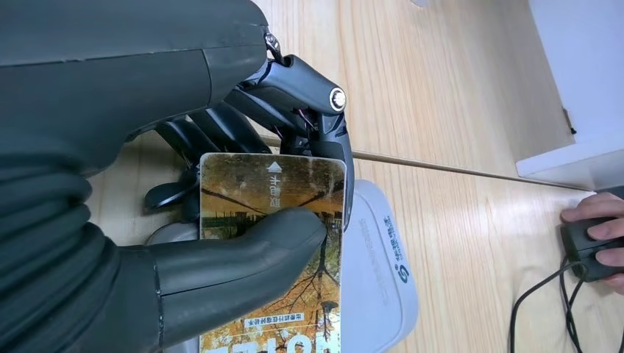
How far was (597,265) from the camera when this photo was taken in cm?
32.6

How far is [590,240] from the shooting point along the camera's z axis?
0.333m

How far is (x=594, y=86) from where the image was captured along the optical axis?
46.8cm

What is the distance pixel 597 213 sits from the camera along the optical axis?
1.107ft

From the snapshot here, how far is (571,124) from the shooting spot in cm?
49.3

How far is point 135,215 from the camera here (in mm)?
141

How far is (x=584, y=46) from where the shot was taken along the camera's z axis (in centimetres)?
48.3

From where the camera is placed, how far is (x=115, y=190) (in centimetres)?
13.9
